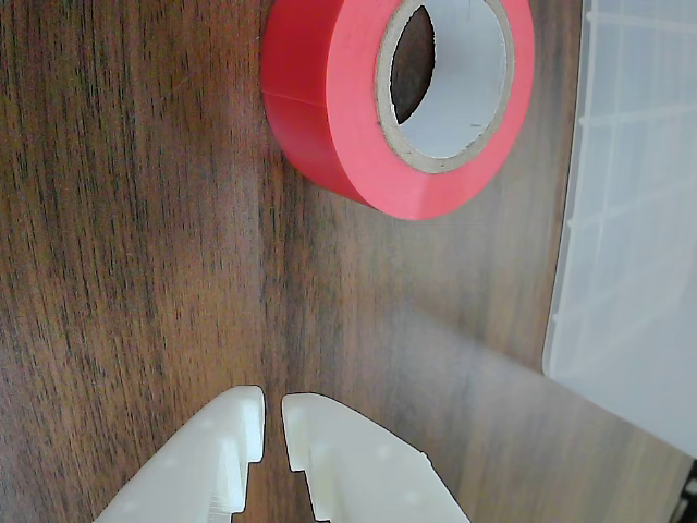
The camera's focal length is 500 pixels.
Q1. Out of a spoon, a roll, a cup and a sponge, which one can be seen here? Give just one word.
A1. Roll

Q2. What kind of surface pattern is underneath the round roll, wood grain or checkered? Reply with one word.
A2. Wood

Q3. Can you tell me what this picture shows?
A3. A red roll of tape lies on a brown wooden surface near a translucent plastic container, with two white gripper fingers at the bottom edge.

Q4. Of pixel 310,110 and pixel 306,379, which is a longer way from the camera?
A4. pixel 306,379

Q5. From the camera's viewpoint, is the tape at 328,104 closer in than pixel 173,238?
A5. yes

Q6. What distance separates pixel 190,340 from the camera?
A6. roughly 6.1 in

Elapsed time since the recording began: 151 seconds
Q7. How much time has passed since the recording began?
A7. 151 seconds have passed since the recording began.

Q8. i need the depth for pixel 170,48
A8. roughly 4.9 in

